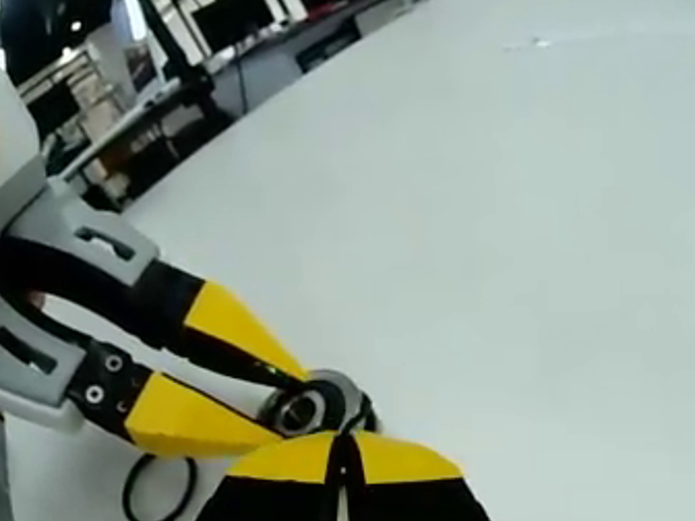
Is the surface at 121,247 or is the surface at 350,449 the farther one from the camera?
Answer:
the surface at 121,247
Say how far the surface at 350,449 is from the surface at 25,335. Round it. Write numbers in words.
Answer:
ten centimetres
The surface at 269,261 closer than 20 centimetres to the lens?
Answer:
no
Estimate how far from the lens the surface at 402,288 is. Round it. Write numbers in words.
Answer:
twenty centimetres
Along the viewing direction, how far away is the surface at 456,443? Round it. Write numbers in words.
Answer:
thirteen centimetres
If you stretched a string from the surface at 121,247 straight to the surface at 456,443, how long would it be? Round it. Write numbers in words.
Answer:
thirteen centimetres
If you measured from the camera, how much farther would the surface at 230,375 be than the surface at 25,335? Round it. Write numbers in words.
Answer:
four centimetres
